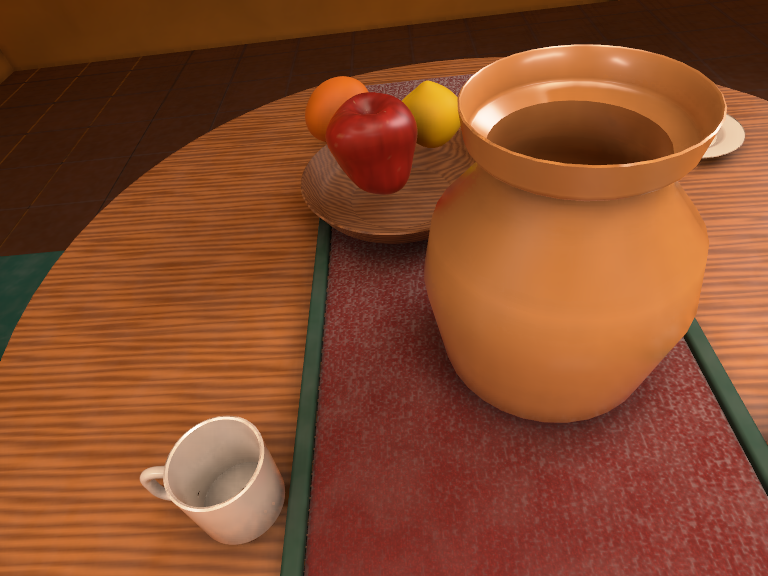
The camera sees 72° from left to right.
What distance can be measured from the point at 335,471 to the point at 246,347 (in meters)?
0.220

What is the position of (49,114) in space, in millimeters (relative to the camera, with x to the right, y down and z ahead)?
(-1935, -1004, 3035)

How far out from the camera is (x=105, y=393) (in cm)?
64.3

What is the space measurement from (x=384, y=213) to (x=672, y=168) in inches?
19.47

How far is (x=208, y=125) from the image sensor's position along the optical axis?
2733mm

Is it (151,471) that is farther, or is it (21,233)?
(21,233)

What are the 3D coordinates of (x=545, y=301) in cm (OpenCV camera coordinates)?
(12.5, 1.0, 40.5)

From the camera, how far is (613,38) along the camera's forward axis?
2944 millimetres

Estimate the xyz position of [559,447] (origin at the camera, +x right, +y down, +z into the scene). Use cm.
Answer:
(17.4, 15.8, 52.0)

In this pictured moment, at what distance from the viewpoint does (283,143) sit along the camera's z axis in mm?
1017

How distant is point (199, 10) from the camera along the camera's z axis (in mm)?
3325

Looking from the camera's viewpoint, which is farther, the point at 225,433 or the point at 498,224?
the point at 225,433

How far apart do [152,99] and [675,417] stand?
322.4 cm

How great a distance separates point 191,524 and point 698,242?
53.1 cm

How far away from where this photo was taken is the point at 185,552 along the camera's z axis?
0.501 metres

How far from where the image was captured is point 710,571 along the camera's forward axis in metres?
0.433

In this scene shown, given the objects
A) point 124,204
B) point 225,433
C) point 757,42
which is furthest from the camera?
point 757,42

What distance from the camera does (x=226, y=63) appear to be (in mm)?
3283

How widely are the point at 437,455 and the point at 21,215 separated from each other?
2.499 m

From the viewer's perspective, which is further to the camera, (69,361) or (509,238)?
(69,361)

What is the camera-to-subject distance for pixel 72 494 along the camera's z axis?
55.5 centimetres

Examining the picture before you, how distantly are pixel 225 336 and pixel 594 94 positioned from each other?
1.673ft

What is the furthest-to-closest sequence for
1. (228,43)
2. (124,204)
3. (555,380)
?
(228,43), (124,204), (555,380)
